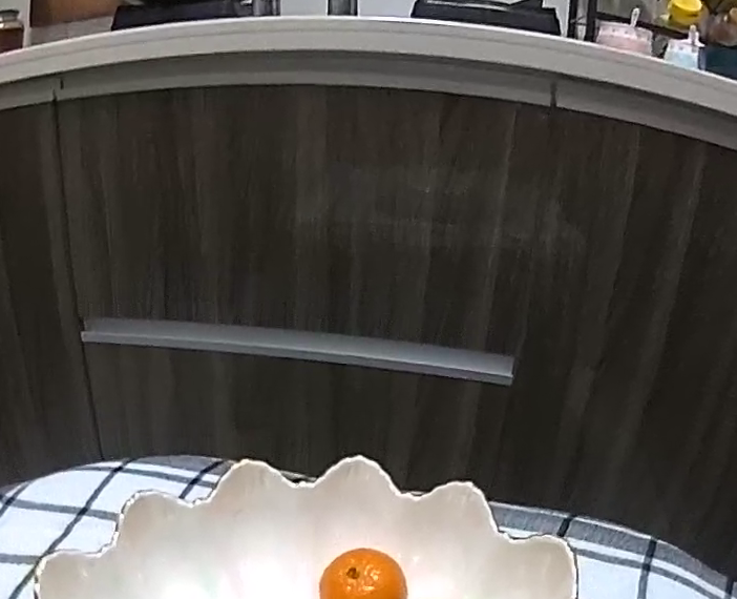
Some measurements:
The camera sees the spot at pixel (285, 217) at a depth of 30.2 inches.
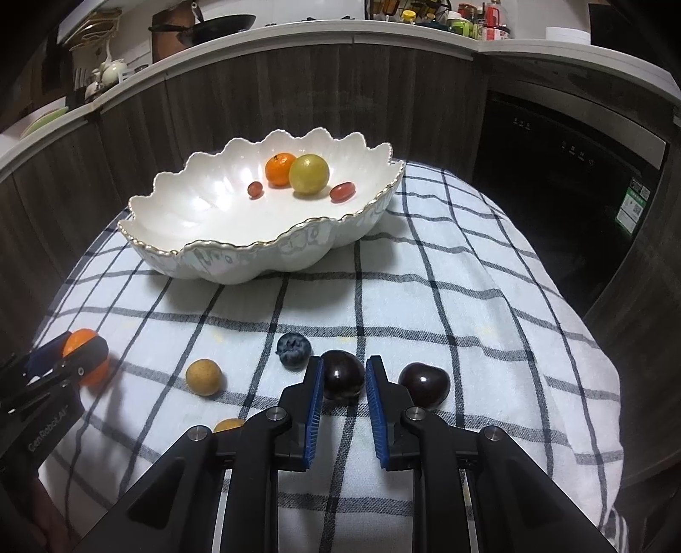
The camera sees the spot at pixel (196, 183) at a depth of 11.1 inches.
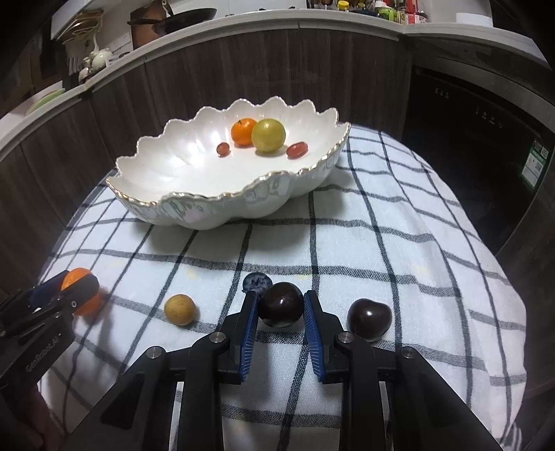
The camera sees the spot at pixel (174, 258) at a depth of 7.1 inches.
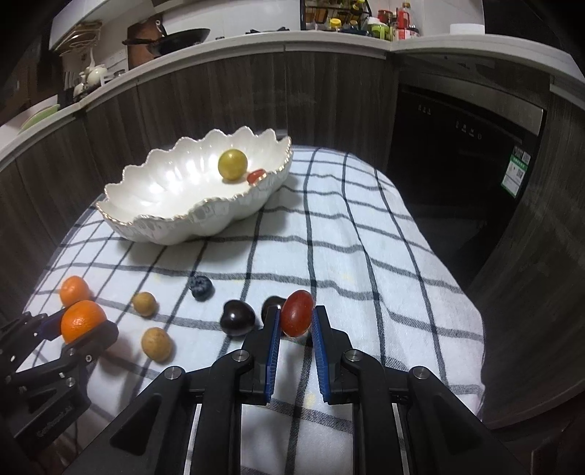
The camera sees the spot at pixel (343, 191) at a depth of 12.0 inches.
